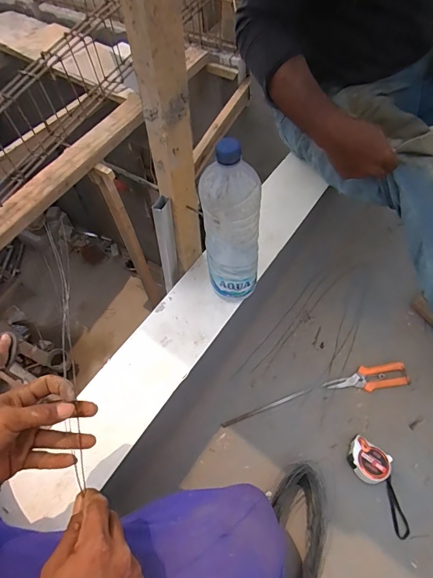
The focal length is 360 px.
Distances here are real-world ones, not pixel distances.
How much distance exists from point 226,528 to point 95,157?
1.815 meters

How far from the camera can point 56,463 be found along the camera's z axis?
38.7 cm

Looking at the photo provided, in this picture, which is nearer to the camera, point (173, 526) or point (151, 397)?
point (173, 526)

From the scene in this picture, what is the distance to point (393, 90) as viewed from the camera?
2.369ft

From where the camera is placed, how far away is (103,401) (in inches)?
23.25

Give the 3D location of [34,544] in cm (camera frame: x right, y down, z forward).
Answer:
(-20.4, 28.6, 40.8)

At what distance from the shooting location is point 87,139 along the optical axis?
186.4cm

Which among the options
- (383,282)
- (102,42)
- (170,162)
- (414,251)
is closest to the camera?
(170,162)

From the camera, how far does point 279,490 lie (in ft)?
2.108

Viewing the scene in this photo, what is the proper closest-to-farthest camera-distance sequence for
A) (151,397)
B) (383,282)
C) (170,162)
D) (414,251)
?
1. (170,162)
2. (151,397)
3. (414,251)
4. (383,282)

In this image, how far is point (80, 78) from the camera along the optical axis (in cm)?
235.1

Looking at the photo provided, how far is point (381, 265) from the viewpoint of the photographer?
0.931 metres

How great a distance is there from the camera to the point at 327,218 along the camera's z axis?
98.0 centimetres

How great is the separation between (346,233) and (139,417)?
70.5cm

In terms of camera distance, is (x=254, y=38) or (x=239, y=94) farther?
(x=239, y=94)

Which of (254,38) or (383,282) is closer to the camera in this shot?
(254,38)

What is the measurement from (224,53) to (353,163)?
201.1 centimetres

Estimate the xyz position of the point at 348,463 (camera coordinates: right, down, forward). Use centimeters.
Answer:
(26.0, 34.3, 71.7)

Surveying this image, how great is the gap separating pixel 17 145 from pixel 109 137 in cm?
60.1

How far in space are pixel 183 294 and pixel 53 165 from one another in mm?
1422

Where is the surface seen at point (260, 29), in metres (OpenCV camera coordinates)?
(0.073, -0.427, 0.601)

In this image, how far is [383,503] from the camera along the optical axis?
68.2 cm

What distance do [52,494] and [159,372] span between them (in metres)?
0.229
